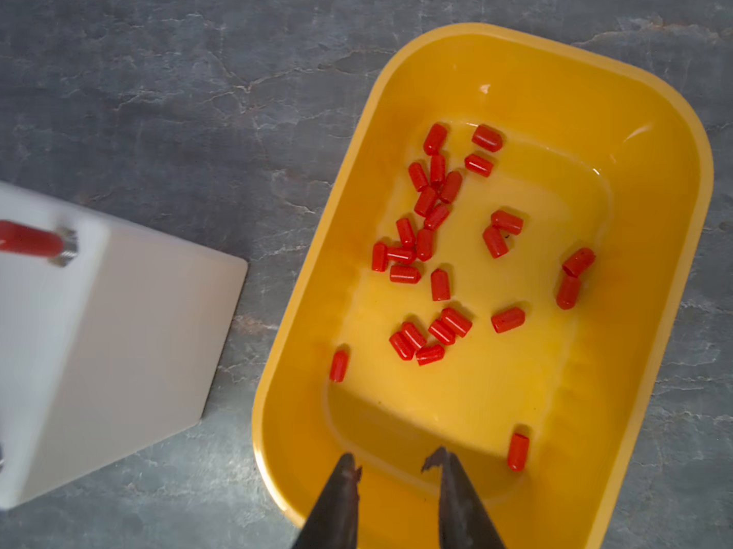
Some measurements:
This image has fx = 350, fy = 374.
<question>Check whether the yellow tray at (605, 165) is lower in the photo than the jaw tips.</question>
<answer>No.</answer>
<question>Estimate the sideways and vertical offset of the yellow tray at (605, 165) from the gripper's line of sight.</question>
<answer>The sideways and vertical offset from the gripper's axis to the yellow tray at (605, 165) is 127mm right and 52mm up.</answer>
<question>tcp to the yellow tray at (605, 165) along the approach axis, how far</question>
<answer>Counting only the direction the gripper points, the yellow tray at (605, 165) is ahead of the jaw tips by 157mm.</answer>
